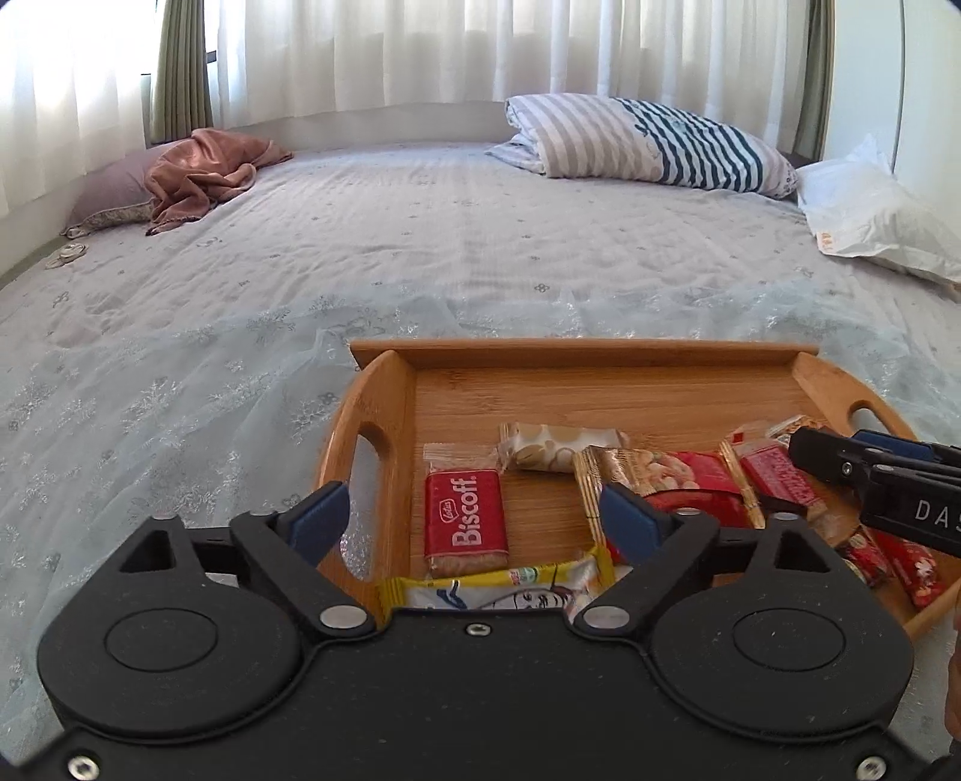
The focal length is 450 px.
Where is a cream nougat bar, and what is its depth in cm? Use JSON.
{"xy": [559, 448], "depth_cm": 21.4}
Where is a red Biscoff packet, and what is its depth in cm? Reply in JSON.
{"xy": [466, 521], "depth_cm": 18.8}
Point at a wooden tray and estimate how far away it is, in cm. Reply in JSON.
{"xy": [577, 355], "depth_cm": 29.0}
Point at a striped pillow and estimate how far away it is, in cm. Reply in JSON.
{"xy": [649, 145], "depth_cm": 94.6}
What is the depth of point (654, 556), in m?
0.078
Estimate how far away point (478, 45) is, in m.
1.141
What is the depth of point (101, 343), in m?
0.316
